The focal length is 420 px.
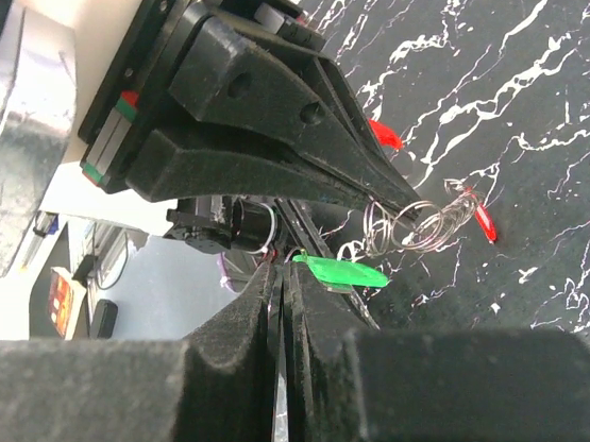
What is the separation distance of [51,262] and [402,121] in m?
1.125

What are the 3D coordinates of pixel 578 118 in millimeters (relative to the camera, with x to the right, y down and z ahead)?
(212, -77, 309)

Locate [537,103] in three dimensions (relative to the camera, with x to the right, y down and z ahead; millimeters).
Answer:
(195, -94, 333)

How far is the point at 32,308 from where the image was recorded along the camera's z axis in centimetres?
122.4

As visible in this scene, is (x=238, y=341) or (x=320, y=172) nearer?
(x=238, y=341)

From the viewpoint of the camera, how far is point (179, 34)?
10.3 cm

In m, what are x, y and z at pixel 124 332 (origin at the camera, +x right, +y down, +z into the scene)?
(-0.320, 0.209, 0.783)

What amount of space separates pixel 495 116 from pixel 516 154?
1.63 inches

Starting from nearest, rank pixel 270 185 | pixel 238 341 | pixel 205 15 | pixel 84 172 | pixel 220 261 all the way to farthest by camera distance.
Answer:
1. pixel 238 341
2. pixel 205 15
3. pixel 84 172
4. pixel 270 185
5. pixel 220 261

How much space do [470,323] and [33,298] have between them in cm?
130.1

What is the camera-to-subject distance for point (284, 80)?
11.8 cm

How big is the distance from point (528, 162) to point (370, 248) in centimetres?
15.5

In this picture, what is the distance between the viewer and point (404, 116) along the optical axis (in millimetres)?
425

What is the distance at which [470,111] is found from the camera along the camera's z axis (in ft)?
1.227

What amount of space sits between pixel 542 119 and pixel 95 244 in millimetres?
942

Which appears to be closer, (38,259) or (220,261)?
(220,261)

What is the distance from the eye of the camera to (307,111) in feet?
0.444

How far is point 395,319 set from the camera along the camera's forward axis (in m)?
0.383

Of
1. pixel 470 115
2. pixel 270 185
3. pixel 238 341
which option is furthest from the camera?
pixel 470 115

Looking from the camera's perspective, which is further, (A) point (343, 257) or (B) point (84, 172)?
(A) point (343, 257)

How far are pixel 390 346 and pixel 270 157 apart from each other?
0.111 meters

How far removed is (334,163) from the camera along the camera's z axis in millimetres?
154

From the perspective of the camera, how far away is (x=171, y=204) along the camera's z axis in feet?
1.368
